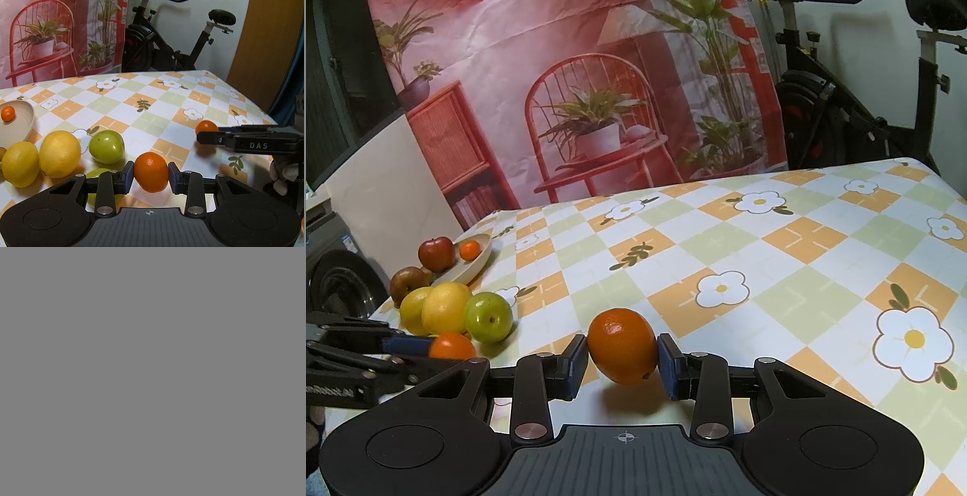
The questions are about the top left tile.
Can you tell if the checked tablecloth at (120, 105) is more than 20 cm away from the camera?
Yes.
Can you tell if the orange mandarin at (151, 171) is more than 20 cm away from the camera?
No.
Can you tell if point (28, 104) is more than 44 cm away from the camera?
No.
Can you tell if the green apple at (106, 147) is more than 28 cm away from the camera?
No.
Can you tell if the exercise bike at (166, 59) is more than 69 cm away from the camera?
Yes.
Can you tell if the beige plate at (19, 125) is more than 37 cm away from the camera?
No.
